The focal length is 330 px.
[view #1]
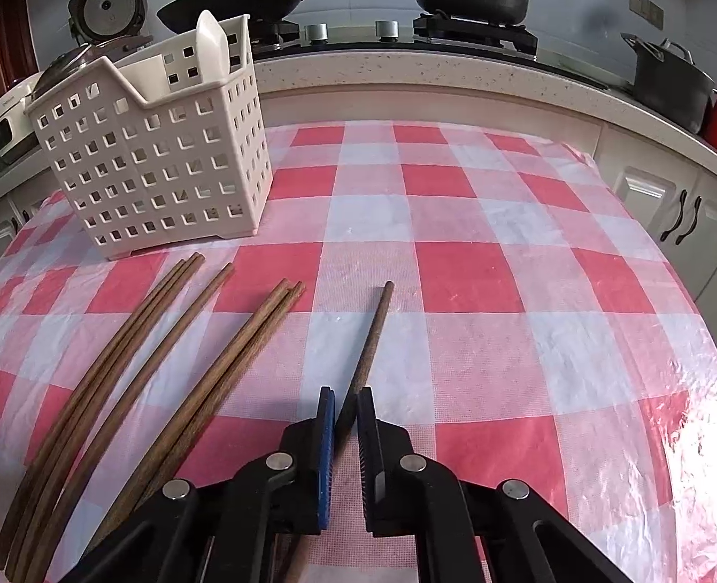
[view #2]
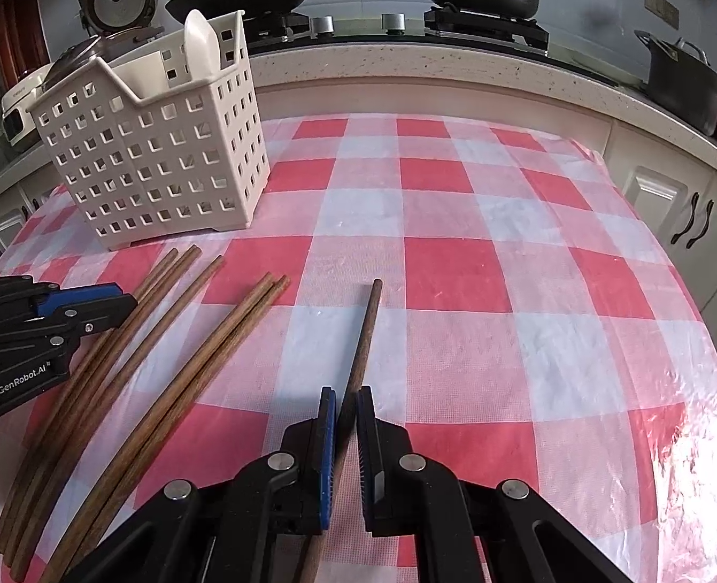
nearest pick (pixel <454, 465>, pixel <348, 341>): pixel <454, 465>
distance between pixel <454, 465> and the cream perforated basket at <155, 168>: 230 mm
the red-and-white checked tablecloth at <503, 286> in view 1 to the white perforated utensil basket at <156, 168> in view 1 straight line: 219 mm
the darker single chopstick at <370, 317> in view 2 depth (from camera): 157 mm
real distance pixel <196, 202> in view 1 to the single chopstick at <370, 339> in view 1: 141 mm
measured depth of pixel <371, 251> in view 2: 194 mm
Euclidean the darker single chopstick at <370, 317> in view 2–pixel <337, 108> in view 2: 325 mm
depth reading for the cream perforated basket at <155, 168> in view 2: 172 mm
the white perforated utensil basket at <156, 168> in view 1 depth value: 166 mm
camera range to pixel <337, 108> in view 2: 370 mm
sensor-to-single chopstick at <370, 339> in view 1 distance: 151 mm
